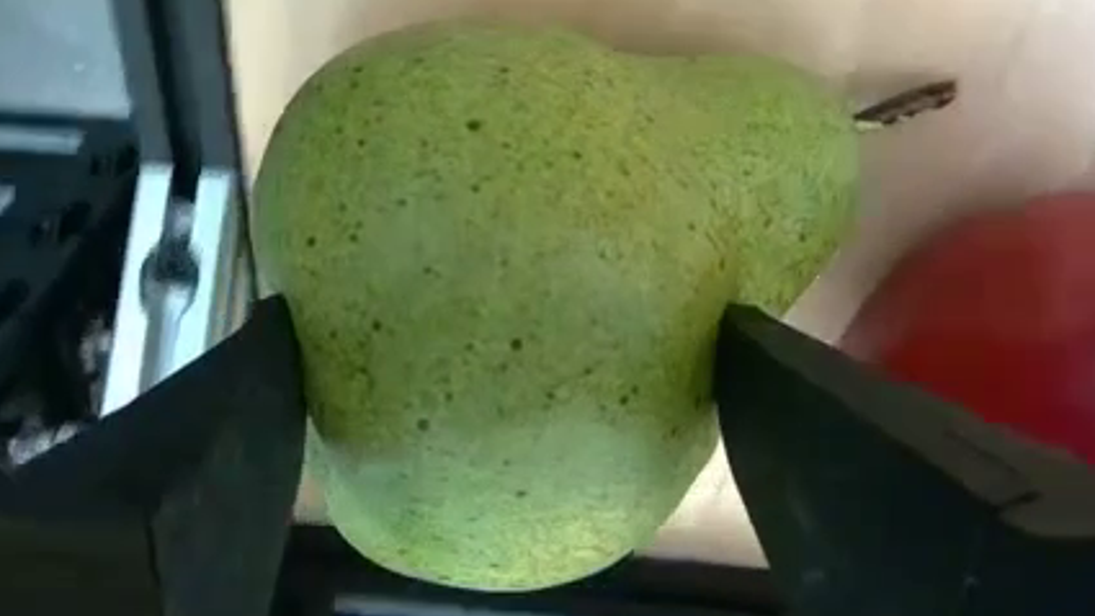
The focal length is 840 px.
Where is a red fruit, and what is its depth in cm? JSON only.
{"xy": [1093, 341], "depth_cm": 10.9}
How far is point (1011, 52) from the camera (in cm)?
12.7
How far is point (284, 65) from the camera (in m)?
0.139
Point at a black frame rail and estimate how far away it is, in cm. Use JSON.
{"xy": [166, 238], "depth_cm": 15.6}
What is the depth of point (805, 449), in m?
0.083
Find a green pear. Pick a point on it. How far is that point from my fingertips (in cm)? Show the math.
Where the fingertips would meet: at (520, 333), depth ~ 10.9 cm
Green pear: at (526, 302), depth ~ 9.0 cm
Ahead = object depth - fingertip depth = 9.0 - 10.9 = -1.9 cm
Right of the fingertips ~ -0.1 cm
Down from the fingertips ~ -0.6 cm
Straight-line distance = sqrt(ahead**2 + right**2 + down**2) = sqrt((-1.9)**2 + (-0.1)**2 + (-0.6)**2) = 2.0 cm
